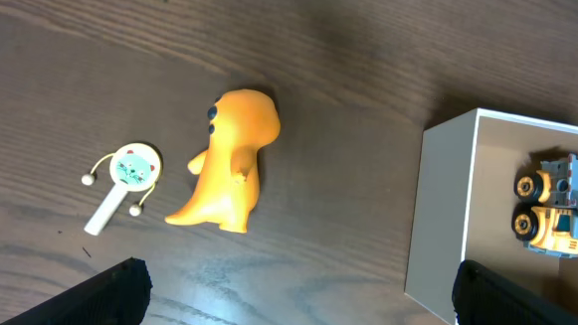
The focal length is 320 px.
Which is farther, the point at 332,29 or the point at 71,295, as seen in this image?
the point at 332,29

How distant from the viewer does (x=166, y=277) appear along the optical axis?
0.337 m

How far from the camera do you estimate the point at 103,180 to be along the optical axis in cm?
34.3

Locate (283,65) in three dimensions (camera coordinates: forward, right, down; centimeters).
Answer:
(37.0, -0.7, -11.1)

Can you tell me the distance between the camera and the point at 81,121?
0.348 m

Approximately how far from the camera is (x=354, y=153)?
0.364m

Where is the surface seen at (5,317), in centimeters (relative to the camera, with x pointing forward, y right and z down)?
(32.4, -28.0, 15.3)

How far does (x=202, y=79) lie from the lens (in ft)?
1.188

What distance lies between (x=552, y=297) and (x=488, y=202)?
0.428 feet

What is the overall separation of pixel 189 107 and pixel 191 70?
0.043 m

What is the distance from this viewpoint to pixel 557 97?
38.9 centimetres

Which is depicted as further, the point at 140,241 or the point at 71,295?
the point at 140,241

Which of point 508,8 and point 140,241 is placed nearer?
point 140,241

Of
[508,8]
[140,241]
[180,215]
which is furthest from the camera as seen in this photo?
[508,8]

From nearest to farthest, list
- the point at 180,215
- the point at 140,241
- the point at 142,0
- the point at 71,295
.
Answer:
1. the point at 71,295
2. the point at 180,215
3. the point at 140,241
4. the point at 142,0

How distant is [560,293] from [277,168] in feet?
1.165

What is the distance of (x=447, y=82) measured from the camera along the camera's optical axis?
38.1cm

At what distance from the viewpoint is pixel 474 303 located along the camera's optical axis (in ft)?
0.268

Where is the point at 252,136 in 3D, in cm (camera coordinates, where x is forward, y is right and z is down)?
(30.1, -3.4, -2.4)

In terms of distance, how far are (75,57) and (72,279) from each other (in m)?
0.236

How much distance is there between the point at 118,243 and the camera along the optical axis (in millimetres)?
338

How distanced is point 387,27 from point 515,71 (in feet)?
0.557

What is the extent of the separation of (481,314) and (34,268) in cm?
40.2
